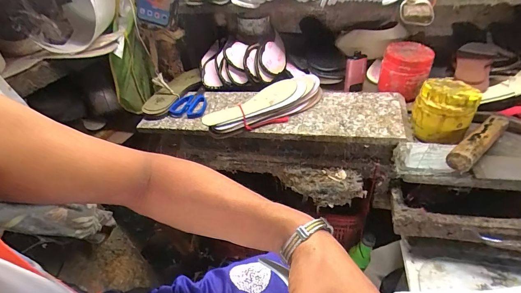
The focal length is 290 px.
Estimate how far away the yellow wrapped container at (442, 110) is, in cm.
54.0
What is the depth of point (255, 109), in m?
0.610
